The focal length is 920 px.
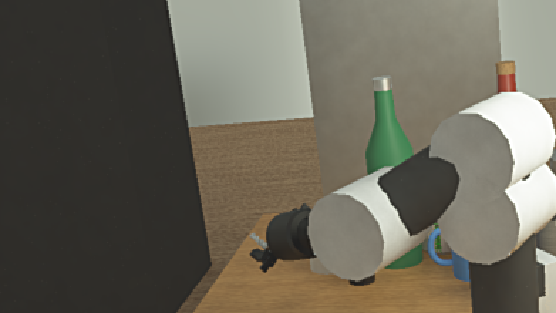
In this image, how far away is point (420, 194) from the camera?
101.7cm

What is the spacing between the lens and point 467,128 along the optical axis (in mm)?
985

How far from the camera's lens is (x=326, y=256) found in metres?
1.054

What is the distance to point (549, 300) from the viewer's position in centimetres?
118.1

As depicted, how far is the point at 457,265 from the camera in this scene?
1.362 meters

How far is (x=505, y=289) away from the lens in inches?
40.54

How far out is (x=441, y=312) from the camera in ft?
4.126

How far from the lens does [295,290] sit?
1.418 m
